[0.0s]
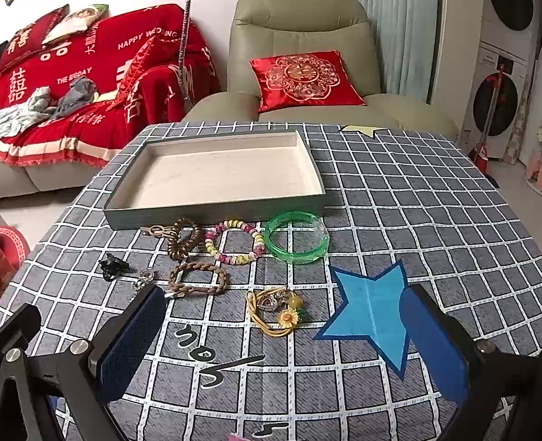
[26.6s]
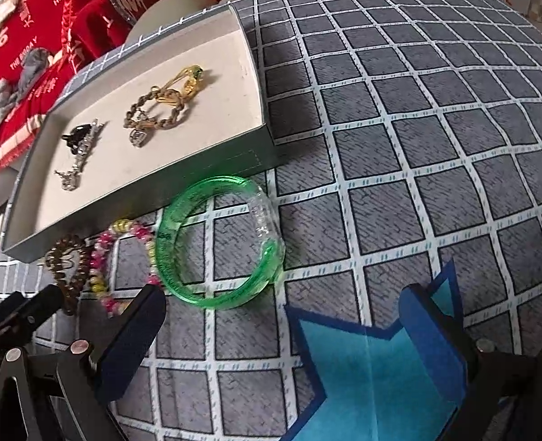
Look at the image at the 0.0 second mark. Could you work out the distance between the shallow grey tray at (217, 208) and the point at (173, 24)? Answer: 1.543m
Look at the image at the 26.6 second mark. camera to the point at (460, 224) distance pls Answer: 0.120m
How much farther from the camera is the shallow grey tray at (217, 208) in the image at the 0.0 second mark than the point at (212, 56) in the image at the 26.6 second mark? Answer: 0.087m
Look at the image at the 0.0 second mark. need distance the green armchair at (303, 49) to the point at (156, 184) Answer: 1.118m
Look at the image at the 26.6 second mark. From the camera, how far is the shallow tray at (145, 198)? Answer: 0.162m
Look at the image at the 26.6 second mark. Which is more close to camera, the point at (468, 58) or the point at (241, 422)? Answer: the point at (241, 422)
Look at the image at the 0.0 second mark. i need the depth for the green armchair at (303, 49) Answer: 1.154m
